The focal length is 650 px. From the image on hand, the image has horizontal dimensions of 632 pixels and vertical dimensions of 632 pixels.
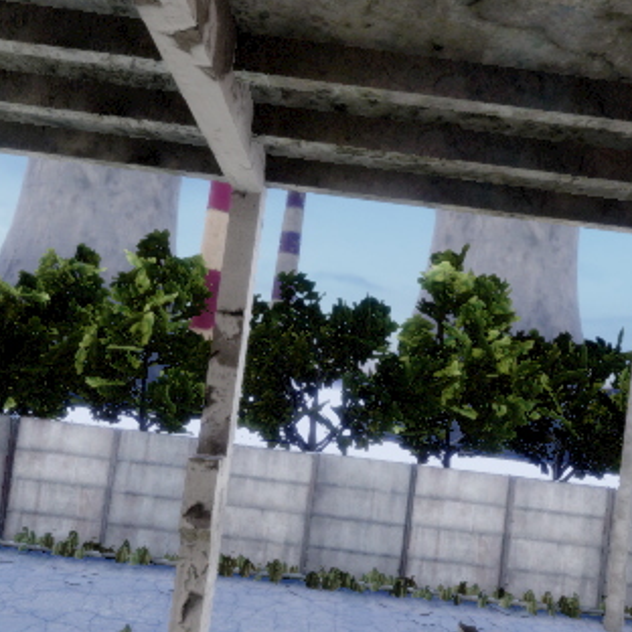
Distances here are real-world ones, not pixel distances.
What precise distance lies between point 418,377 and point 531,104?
54.8 feet

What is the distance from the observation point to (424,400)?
21.0 metres

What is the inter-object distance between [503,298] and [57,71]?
68.5ft

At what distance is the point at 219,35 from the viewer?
436cm

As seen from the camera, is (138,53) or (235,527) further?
(235,527)

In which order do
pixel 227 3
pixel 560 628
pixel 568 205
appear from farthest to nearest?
pixel 560 628
pixel 568 205
pixel 227 3

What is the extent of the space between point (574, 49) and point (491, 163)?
4.45ft

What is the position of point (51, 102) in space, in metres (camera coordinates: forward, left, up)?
(5.93, 2.27, 1.84)

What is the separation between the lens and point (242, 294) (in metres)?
6.73

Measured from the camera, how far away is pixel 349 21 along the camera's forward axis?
457 centimetres

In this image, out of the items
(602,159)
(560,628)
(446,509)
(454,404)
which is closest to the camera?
(602,159)

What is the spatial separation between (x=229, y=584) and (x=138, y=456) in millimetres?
4784

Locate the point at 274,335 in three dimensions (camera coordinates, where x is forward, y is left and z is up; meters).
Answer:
(20.05, 1.19, -0.66)

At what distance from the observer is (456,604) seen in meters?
17.9

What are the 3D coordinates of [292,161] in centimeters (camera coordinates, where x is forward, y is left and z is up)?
(687, 21, 159)

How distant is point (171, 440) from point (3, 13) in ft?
52.9

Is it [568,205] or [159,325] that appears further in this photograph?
[159,325]

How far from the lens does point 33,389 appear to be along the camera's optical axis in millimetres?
22351

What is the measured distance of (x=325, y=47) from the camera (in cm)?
486

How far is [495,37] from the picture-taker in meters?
4.49

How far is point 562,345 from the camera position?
27.4 metres

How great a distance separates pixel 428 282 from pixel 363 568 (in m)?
10.4

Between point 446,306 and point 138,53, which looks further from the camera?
point 446,306
